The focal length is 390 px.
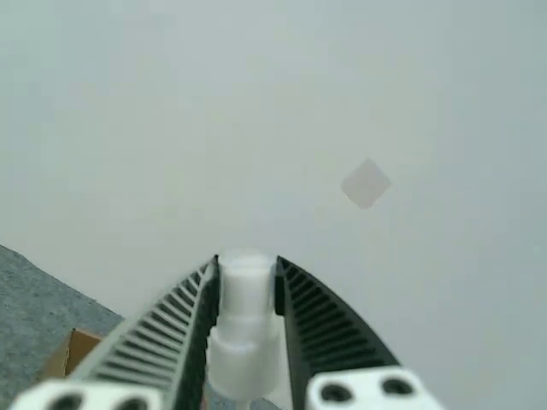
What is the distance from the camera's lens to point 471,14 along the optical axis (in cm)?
51.9

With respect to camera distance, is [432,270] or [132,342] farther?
[432,270]

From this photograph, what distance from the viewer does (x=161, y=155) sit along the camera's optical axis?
507mm

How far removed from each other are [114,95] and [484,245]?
57.9 centimetres

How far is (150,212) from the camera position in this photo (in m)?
0.524

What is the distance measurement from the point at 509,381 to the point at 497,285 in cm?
20.5

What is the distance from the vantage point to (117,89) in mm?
477

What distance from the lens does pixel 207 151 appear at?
0.515m

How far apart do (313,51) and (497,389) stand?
2.190ft

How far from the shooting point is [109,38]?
460 millimetres

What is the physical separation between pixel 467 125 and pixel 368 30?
19.7 cm

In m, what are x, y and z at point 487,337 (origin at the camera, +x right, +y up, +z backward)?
(0.365, -0.221, -0.657)

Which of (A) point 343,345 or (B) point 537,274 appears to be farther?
(B) point 537,274

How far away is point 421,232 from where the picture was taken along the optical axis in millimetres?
590

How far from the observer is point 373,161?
0.552 m

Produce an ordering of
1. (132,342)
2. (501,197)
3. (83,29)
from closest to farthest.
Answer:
1. (132,342)
2. (83,29)
3. (501,197)

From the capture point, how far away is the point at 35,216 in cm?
50.0

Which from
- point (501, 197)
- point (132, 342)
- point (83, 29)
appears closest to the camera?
point (132, 342)

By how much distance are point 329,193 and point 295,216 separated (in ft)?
0.195

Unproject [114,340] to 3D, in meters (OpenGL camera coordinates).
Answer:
(-0.036, -0.030, -0.087)

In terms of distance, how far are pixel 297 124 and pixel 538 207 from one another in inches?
15.85

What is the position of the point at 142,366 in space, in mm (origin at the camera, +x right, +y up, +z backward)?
(-27, -33, -81)

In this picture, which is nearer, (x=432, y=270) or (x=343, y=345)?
(x=343, y=345)
